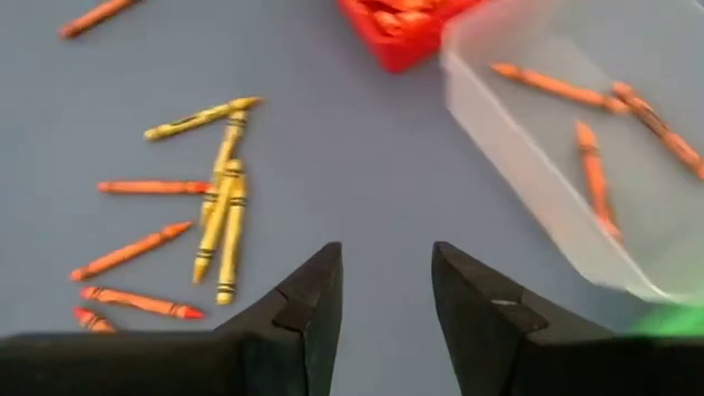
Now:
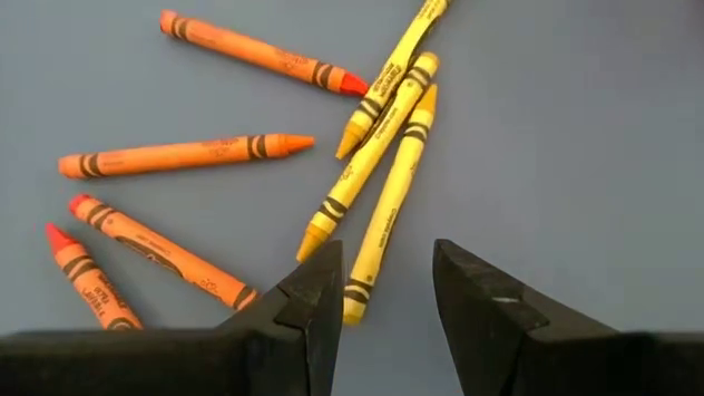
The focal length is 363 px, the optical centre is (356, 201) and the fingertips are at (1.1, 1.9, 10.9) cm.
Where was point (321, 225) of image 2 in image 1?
[200, 263]
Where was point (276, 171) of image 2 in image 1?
[174, 245]
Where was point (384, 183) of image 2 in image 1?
[228, 233]
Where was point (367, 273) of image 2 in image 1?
[227, 278]
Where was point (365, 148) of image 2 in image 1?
[213, 217]
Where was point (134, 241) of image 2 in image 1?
[116, 300]
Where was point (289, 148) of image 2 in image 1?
[178, 230]
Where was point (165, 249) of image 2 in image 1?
[130, 299]
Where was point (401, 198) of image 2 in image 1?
[237, 238]
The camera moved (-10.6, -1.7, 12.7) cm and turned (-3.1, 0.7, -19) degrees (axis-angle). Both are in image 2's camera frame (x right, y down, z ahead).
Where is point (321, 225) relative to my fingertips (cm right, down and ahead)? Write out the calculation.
In image 1: (200, 263)
Lens distortion: small
With the camera's turn undone = (200, 263) rotated by (3.1, -0.7, 19) degrees = (187, 189)
Disparity in x = 187 − 321 = -134 px
Pixels from centre = 187 − 356 = -169 px
Depth = (focal length × move right − pixels from centre × move ahead) ÷ disparity = (363 × (-10.6) − (-169) × 12.7) ÷ (-134) = (-3847.8 − (-2146.3)) ÷ (-134) = -1701.5 ÷ (-134) = 12.7 cm
Right of the camera = (x − centre x) × depth ÷ focal length = (321 − 356) × 12.7 ÷ 363 = -1.2 cm
Down from the camera = (y − centre y) × depth ÷ focal length = (225 − 201) × 12.7 ÷ 363 = 0.8 cm
Offset = (right, down, depth) − fingertips = (-1.2, 0.8, 12.7) − (1.1, 1.9, 10.9) = (-2.3, -1.1, 1.8) cm
Between the fingers? no
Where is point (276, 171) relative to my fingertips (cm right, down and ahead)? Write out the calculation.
In image 1: (174, 245)
Lens distortion: small
With the camera's turn undone = (174, 245) rotated by (3.1, -0.7, 19) degrees = (167, 163)
Disparity in x = 167 − 276 = -109 px
Pixels from centre = 167 − 356 = -189 px
Depth = (focal length × move right − pixels from centre × move ahead) ÷ disparity = (363 × (-10.6) − (-189) × 12.7) ÷ (-109) = (-3847.8 − (-2400.3)) ÷ (-109) = -1447.5 ÷ (-109) = 13.3 cm
Right of the camera = (x − centre x) × depth ÷ focal length = (276 − 356) × 13.3 ÷ 363 = -2.9 cm
Down from the camera = (y − centre y) × depth ÷ focal length = (171 − 201) × 13.3 ÷ 363 = -1.1 cm
Offset = (right, down, depth) − fingertips = (-2.9, -1.1, 13.3) − (1.1, 1.9, 10.9) = (-4.0, -3.0, 2.4) cm
Between the fingers? no
